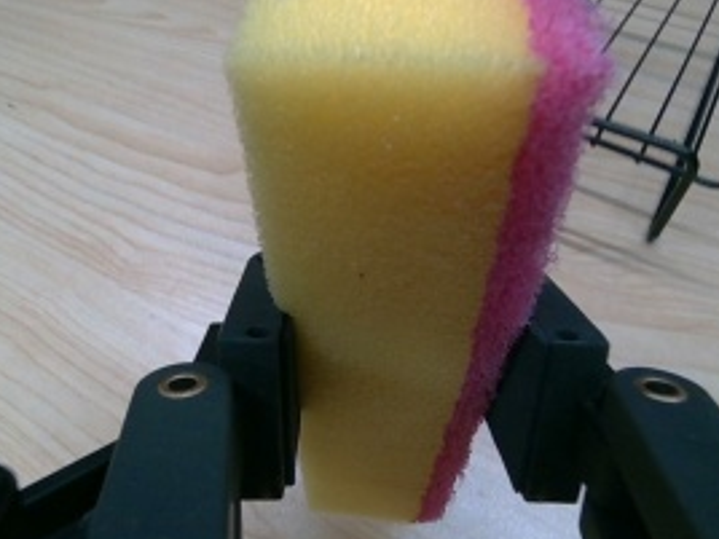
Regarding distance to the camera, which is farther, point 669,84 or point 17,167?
point 669,84

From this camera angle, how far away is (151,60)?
32.7 cm

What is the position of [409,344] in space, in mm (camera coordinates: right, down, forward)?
(6, 10, 77)

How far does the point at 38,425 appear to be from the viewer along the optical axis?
179mm

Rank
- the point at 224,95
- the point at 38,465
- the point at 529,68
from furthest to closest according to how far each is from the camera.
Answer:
the point at 224,95
the point at 38,465
the point at 529,68

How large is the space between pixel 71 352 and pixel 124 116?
142 mm

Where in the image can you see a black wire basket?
(709, 73)

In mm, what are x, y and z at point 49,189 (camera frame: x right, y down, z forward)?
(-138, -36, 253)

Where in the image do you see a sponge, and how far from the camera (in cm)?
[403, 205], 6.2 cm

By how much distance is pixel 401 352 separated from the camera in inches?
3.07

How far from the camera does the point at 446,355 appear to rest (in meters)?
0.078

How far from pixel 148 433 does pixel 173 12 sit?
367mm

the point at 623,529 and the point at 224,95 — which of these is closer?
the point at 623,529

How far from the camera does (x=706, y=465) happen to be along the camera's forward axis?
6.1 cm

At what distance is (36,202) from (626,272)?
0.247m

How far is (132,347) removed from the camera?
0.654 ft

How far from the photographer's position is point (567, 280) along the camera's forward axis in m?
0.227

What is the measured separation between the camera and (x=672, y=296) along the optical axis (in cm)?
22.4

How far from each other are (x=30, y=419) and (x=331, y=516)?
10.0cm
